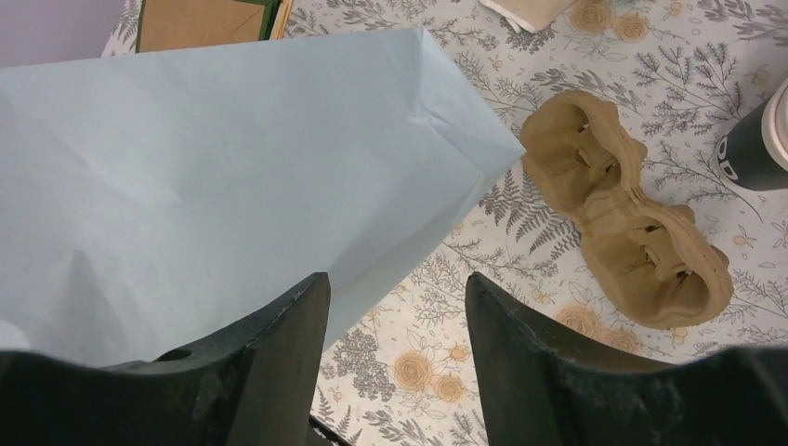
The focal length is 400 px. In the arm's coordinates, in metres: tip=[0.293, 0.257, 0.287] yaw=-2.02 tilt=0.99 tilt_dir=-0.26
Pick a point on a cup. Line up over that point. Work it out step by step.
Cup: at (754, 146)
Going straight down, the gripper lands at: (473, 267)
Gap right in the picture ≈ 0.216 m
Gap up in the picture ≈ 0.091 m
Picture right, in the arm's axes = (cos(yaw), sin(yaw)) = (cos(-2.02), sin(-2.02)) = (-0.434, -0.901)
Picture up, in the arm's axes = (-sin(yaw), cos(yaw)) = (0.901, -0.434)
Move = gap right * picture right + gap up * picture up = 0.216 * (-0.434, -0.901) + 0.091 * (0.901, -0.434) = (-0.012, -0.234) m
Goal = tip + move = (0.293, 0.257) + (-0.012, -0.234) = (0.281, 0.023) m
Distance to move = sqrt((-0.012)^2 + (-0.234)^2) = 0.234 m
Lined up to begin with (within 0.02 m)? 0.234 >= 0.02, so no
